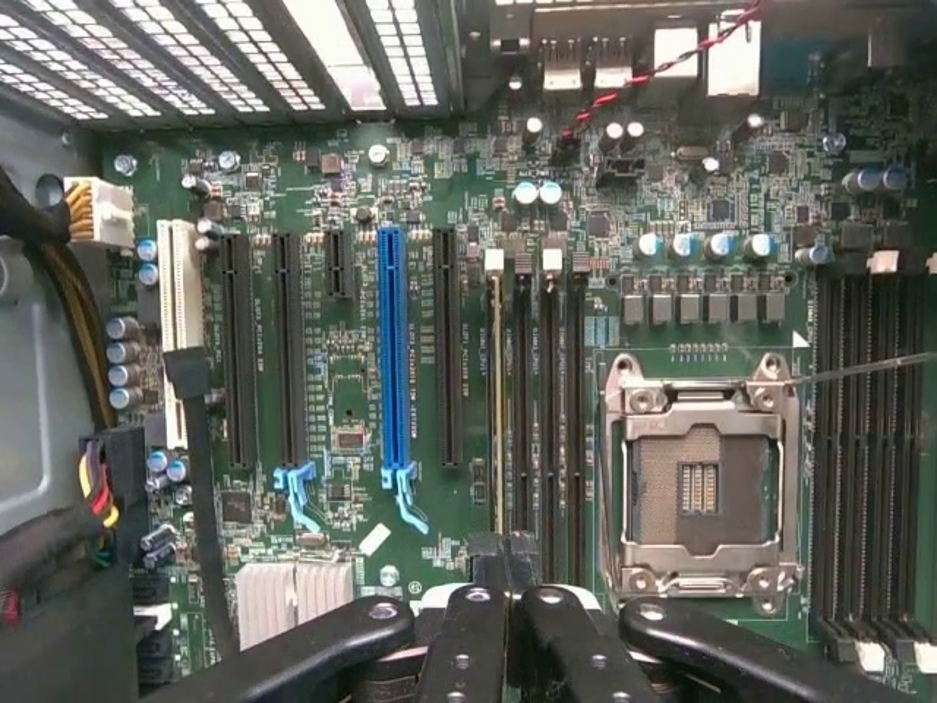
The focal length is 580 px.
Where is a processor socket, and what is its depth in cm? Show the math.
Position in the image: (704, 450)
Endpoints: (701, 379), (703, 597)
Span in pixels = √((703 − 701)² + (597 − 379)²) = 218 px
Actual span ≈ 8.4 cm
Distance from the camera = focal length × actual span ÷ span in pixels = 580 × 8.4 ÷ 218 = 22.3 cm
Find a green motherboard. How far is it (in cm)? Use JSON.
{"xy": [542, 267], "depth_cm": 20.4}
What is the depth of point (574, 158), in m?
0.214
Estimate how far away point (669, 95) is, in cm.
20.4
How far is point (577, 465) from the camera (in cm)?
22.2
